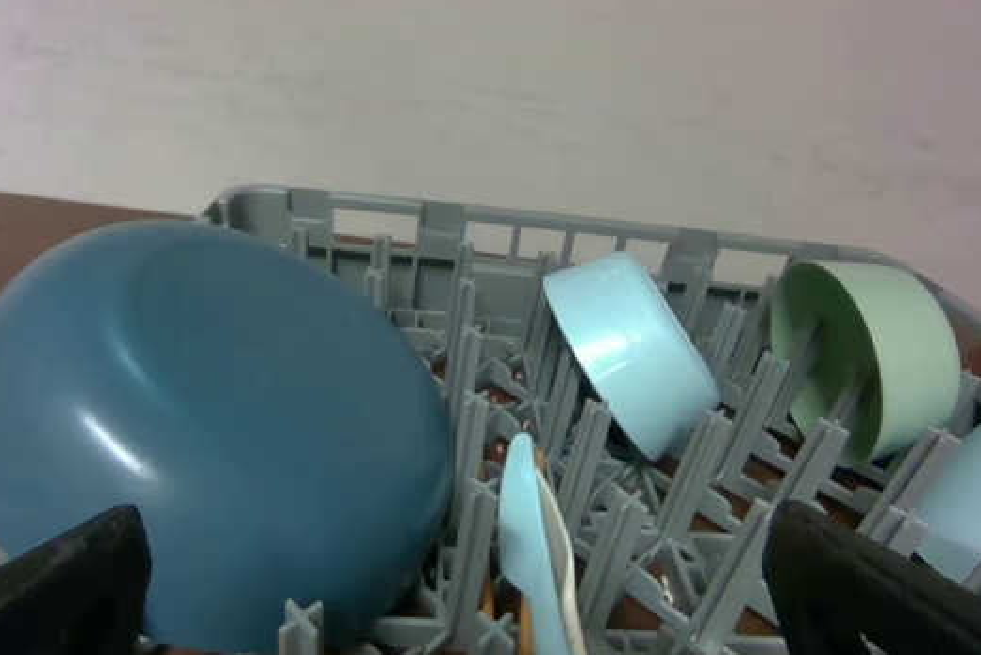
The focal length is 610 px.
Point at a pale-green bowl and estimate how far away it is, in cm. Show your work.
Location: (866, 353)
Opposite edges: (840, 262), (894, 451)
Apparent size = sqrt((894 - 840)^2 + (451 - 262)^2) = 197 px
True size ≈ 10.0 cm
Depth = focal length * true size / apparent size = 610 * 10.0 / 197 = 31.0 cm
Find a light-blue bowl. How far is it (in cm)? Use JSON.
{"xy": [629, 353], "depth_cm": 29.2}
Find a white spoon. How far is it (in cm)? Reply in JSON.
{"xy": [563, 557], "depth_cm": 24.7}
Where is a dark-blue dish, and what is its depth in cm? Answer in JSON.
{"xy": [197, 429], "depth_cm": 18.7}
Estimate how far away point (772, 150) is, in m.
0.566
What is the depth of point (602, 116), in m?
0.556
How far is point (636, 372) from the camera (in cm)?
29.0
